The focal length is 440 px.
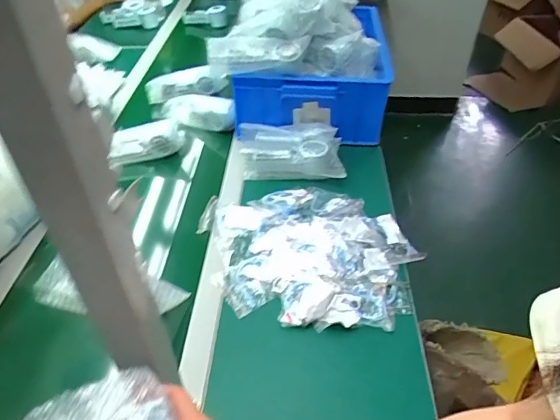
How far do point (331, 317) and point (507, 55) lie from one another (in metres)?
2.263

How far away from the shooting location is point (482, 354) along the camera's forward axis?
2.924 feet

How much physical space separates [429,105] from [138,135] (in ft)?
5.851

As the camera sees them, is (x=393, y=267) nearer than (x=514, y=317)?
Yes

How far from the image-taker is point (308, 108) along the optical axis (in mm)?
951

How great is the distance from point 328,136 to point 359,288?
35.0cm

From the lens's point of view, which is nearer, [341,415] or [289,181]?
[341,415]

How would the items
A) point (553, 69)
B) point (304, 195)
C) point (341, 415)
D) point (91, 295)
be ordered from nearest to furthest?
1. point (91, 295)
2. point (341, 415)
3. point (304, 195)
4. point (553, 69)

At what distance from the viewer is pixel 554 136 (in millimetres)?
2129

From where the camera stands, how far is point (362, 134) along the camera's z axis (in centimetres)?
106.8

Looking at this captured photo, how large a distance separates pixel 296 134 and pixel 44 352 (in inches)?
24.67

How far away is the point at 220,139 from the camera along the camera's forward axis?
1.071m

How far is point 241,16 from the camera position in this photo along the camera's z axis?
3.365ft

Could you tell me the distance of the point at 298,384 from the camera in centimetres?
68.6

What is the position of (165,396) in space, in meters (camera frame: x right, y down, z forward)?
(-0.085, 0.138, 0.327)

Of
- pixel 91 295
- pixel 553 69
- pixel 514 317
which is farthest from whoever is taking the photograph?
pixel 553 69

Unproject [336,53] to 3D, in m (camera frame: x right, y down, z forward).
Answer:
(0.118, -0.326, 0.921)

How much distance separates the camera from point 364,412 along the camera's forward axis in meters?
0.688

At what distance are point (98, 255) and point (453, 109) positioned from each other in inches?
92.23

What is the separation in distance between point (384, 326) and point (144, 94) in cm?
85.2

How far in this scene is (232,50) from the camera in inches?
35.13

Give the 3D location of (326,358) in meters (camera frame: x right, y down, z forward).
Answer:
(0.070, 0.225, 0.665)

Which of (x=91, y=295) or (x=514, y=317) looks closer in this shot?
(x=91, y=295)
